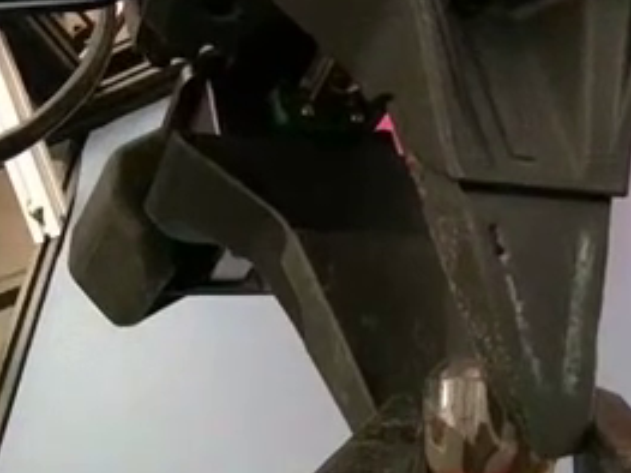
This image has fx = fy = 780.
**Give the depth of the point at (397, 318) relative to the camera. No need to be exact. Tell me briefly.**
The distance between the lens and the point at (397, 318) is 12cm.

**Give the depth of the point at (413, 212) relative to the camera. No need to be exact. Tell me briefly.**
The distance between the lens and the point at (413, 212) is 14cm.

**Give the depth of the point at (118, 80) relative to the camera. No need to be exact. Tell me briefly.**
The distance between the lens and the point at (118, 80) is 58cm.

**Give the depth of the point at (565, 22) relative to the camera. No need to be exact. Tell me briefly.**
The distance between the lens and the point at (565, 22) is 11cm.

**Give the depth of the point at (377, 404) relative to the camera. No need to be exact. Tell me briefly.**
The distance between the lens and the point at (377, 404) is 11cm.

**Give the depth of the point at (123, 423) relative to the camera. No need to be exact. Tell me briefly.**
The distance between the lens and the point at (123, 423) is 37cm.

